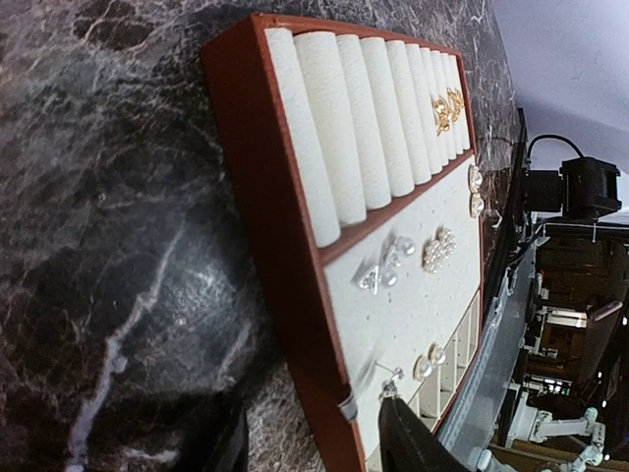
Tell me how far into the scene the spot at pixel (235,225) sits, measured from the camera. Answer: 0.092m
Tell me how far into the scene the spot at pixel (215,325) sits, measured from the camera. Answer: 0.089m
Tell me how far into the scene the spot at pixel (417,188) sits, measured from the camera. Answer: 0.123m
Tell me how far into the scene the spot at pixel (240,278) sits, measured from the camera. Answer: 0.094m
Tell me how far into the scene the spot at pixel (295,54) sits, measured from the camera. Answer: 0.075m
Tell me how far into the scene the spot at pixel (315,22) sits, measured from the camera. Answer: 0.076m
